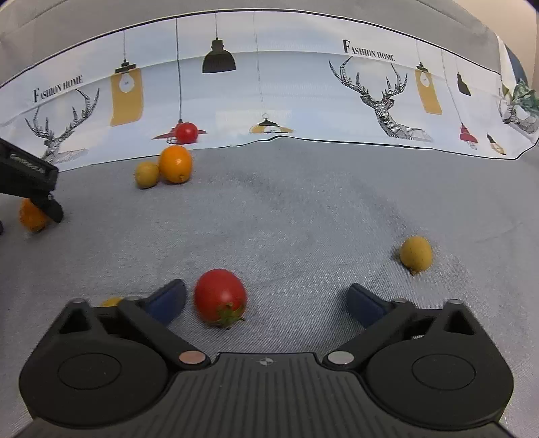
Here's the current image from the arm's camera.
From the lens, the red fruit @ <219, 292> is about 0.121 meters away.
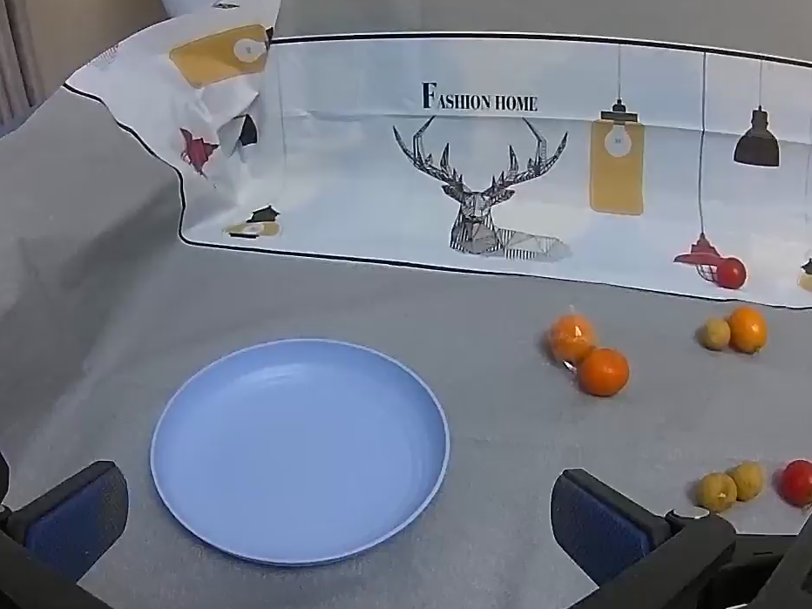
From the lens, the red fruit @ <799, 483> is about 0.349 meters away.
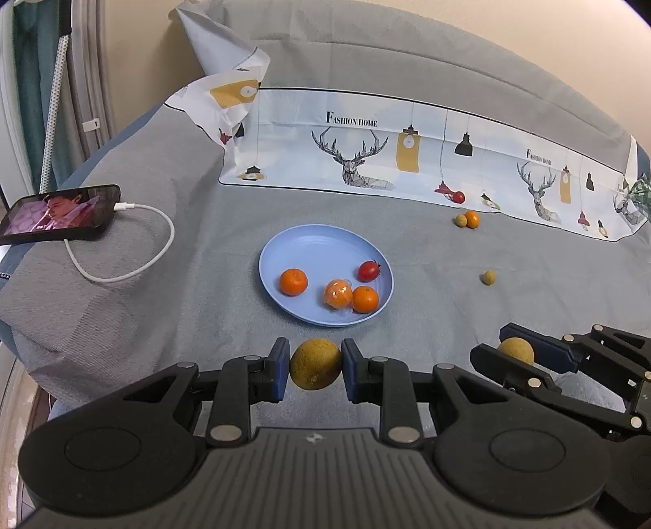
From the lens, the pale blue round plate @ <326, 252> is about 0.475 meters away.
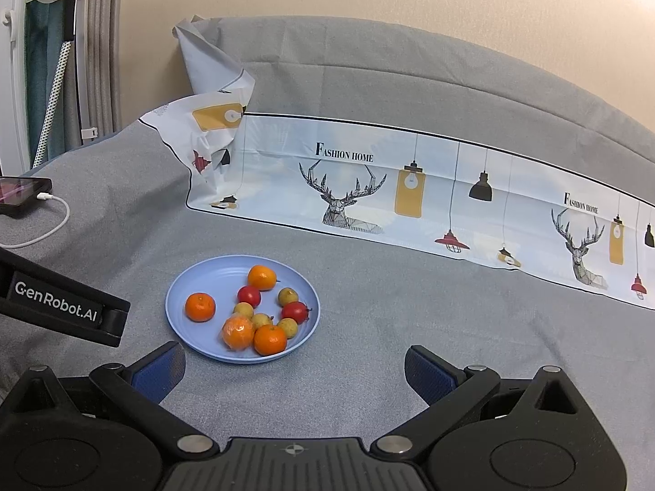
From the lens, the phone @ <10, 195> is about 0.288 meters away.
